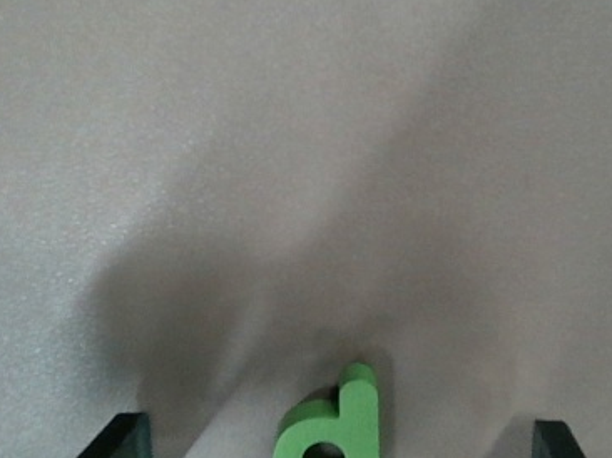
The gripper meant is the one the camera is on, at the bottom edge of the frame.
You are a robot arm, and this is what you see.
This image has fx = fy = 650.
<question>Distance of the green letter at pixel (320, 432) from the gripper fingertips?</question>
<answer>2.5 centimetres</answer>
